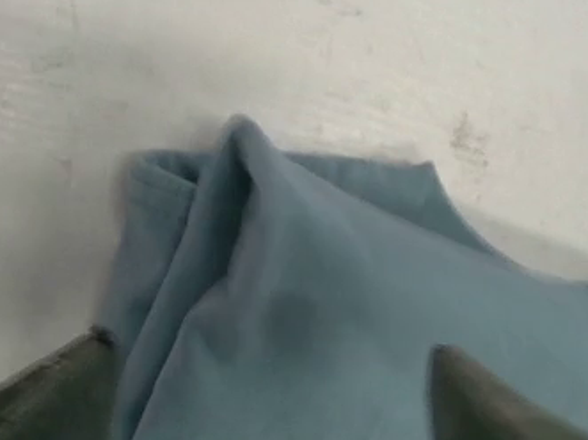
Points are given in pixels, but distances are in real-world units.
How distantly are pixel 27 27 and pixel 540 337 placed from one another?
20.0 cm

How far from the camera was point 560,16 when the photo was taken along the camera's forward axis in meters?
0.269

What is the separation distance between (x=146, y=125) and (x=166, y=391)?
7.1cm

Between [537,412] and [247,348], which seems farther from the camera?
[247,348]

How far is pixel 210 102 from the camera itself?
0.687 feet

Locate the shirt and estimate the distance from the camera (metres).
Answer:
[343,369], 0.231 metres

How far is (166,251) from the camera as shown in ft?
0.669

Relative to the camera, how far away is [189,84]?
0.206 m

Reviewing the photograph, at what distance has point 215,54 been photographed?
208 millimetres

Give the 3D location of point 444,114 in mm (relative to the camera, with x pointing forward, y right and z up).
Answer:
(251, 49, 34)

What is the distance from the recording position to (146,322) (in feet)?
0.663

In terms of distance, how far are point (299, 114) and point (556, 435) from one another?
0.470 ft

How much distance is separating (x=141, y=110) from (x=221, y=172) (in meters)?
0.026

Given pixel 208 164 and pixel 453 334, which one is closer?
pixel 208 164

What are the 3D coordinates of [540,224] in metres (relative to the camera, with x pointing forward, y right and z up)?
(0.282, 0.090, -0.002)

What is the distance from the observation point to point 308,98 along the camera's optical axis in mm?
224

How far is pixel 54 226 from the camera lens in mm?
193
